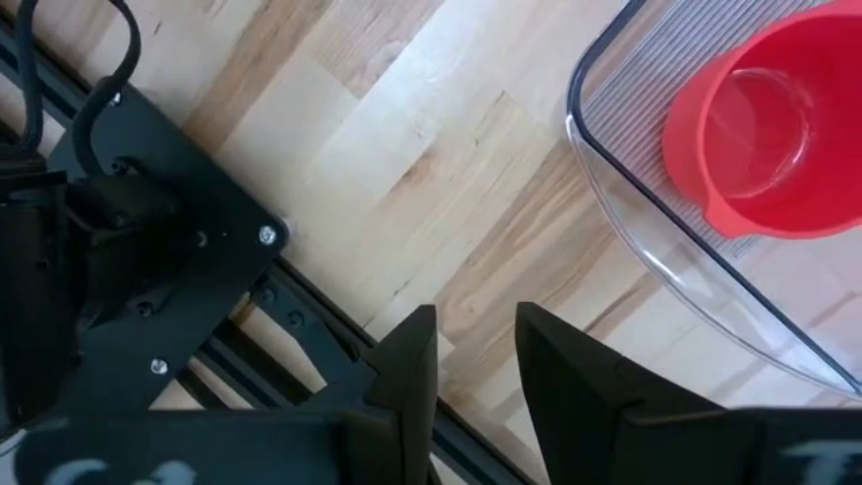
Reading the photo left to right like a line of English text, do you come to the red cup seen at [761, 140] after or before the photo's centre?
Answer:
after
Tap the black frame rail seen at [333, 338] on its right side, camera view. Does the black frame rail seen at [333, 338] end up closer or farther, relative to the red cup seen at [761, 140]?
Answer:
farther
